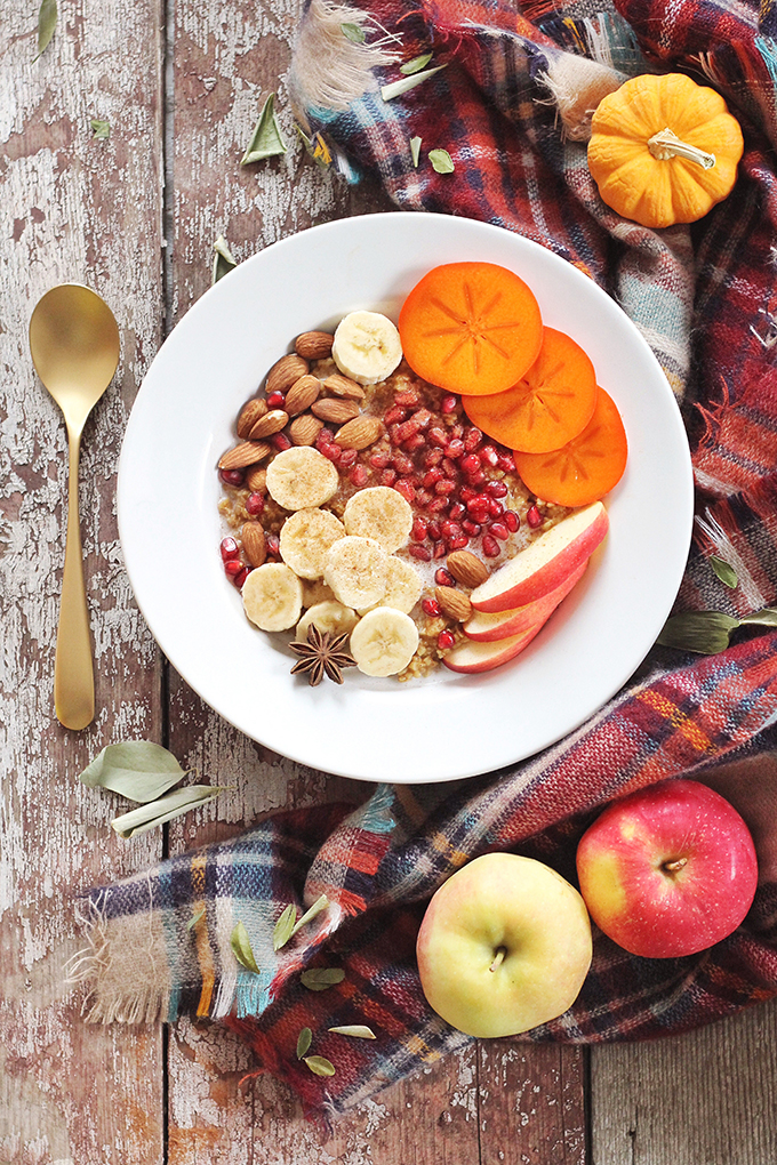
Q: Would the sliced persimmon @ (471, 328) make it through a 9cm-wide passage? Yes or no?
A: Yes
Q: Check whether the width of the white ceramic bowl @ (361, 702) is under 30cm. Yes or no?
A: Yes
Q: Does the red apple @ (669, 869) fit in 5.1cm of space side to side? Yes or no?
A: No
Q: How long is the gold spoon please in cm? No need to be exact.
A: 20
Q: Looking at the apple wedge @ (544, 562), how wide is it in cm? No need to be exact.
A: 2
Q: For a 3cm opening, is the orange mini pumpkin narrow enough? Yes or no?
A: No
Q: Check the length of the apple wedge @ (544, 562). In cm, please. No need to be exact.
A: 7
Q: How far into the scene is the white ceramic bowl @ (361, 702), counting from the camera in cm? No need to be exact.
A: 55
